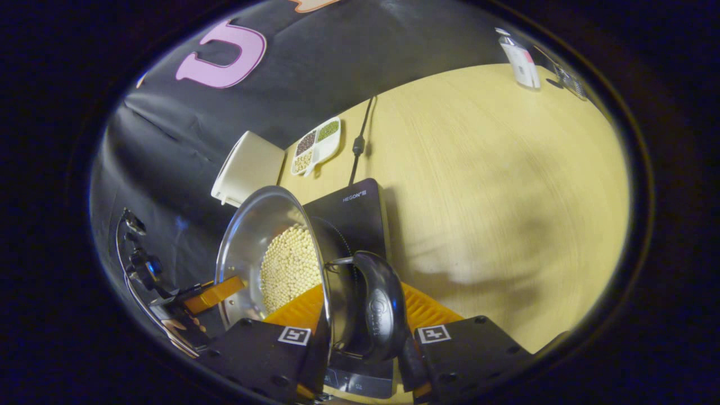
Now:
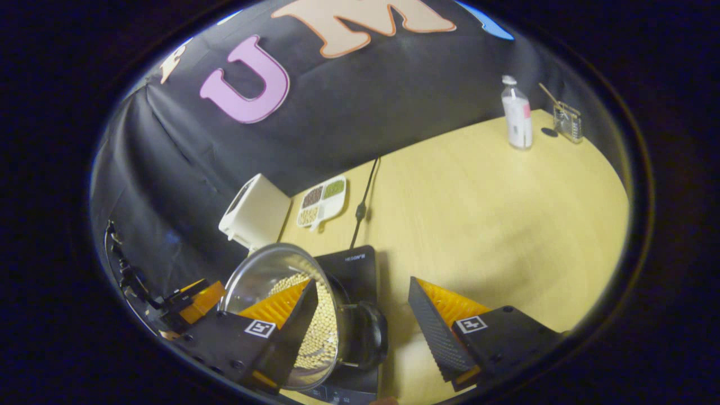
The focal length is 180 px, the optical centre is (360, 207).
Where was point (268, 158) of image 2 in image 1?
[255, 115]
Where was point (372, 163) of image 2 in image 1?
[368, 100]
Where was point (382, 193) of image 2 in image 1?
[382, 128]
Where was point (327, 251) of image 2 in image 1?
[323, 194]
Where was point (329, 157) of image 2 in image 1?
[320, 101]
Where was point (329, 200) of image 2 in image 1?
[323, 142]
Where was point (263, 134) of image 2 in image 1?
[245, 93]
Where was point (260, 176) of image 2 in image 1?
[248, 133]
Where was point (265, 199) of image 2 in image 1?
[256, 154]
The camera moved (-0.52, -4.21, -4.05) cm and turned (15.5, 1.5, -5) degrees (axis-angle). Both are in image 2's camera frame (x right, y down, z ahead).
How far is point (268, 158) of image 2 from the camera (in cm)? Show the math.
In image 1: (255, 115)
Lens distortion: too large to triangulate
Estimated depth ≈ 49.1 cm
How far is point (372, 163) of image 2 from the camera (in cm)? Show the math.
In image 1: (368, 100)
Lens distortion: too large to triangulate
Estimated depth ≈ 49.9 cm
